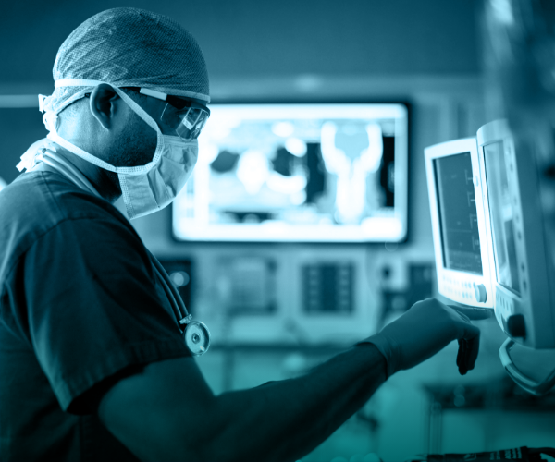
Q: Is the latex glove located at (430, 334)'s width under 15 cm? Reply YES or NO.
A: YES
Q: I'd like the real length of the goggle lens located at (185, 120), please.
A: About 6.7 cm.
